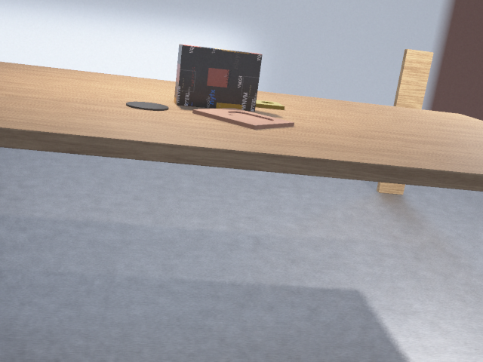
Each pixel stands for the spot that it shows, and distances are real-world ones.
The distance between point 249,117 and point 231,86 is 14 cm.
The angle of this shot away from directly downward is 75 degrees.
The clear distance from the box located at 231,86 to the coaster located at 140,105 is 5 cm.
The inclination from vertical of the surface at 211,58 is 0 degrees.
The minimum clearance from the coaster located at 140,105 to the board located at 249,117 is 5 cm.
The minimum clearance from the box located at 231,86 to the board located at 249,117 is 3 cm.
